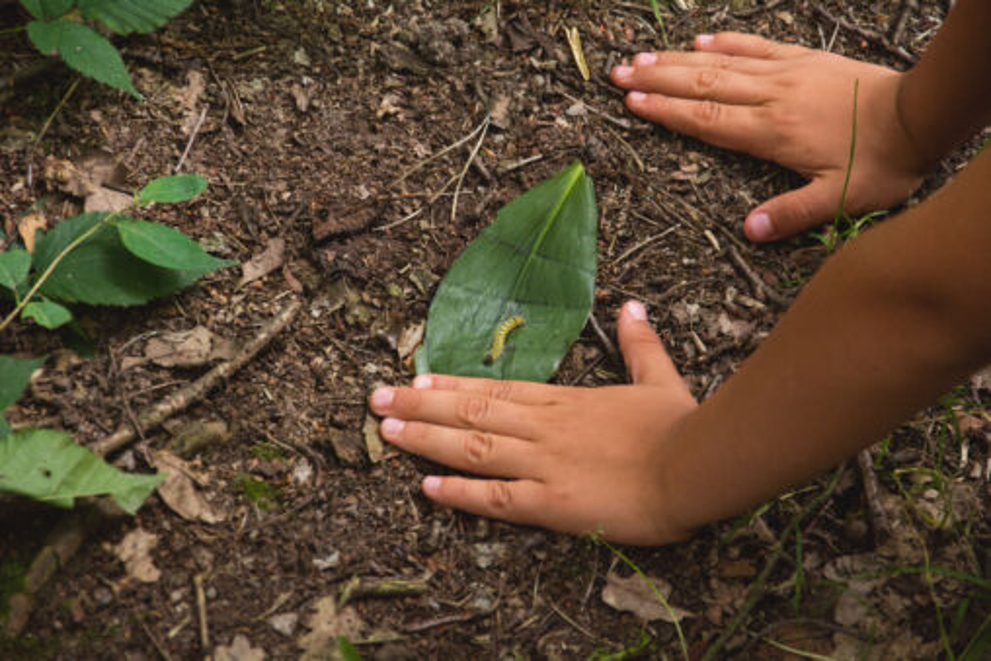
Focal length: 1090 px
The estimated depth of the dry leaf located at x=640, y=597 from the camera is 51 centimetres.
The distance from the stick located at x=198, y=385 to the dry leaf located at x=640, y=597 is 23 centimetres.
The camera sees the surface at x=106, y=283 at a depth of 51 centimetres.
The estimated depth of the stick located at x=198, y=385 from the camera is 52 centimetres.
The distance from the camera to the surface at x=348, y=233 is 58 centimetres.
